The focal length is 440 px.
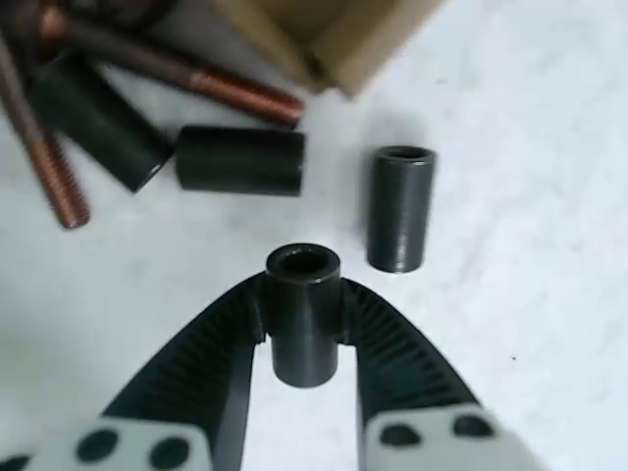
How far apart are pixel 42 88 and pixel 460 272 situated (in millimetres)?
135

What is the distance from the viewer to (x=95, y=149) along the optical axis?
11.8 centimetres

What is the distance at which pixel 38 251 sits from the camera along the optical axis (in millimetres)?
146

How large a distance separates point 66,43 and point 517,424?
0.670 ft

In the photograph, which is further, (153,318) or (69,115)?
(153,318)

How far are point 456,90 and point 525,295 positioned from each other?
77 millimetres

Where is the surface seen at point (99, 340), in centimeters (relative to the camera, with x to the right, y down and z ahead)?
(-7.9, 3.7, 15.9)

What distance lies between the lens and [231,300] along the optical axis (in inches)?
4.68

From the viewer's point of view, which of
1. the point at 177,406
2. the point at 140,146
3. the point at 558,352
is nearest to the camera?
the point at 177,406

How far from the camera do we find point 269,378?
0.554 feet

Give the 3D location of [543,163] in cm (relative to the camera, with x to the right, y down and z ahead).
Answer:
(7.0, -2.3, 13.9)

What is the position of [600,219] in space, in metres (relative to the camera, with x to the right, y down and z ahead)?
(0.093, -0.006, 0.147)

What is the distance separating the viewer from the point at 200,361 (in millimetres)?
98

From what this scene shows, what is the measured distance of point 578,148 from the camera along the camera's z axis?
137 millimetres

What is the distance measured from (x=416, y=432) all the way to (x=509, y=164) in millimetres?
94

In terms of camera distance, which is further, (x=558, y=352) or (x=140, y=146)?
(x=558, y=352)

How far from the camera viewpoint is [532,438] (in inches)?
7.32

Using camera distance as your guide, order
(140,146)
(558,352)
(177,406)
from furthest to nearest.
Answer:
1. (558,352)
2. (140,146)
3. (177,406)

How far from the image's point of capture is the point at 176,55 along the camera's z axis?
11.5 centimetres

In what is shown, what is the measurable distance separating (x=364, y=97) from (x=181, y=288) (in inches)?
3.44

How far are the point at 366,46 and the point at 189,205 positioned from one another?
79mm

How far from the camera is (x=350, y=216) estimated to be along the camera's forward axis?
144 mm

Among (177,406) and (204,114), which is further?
(204,114)
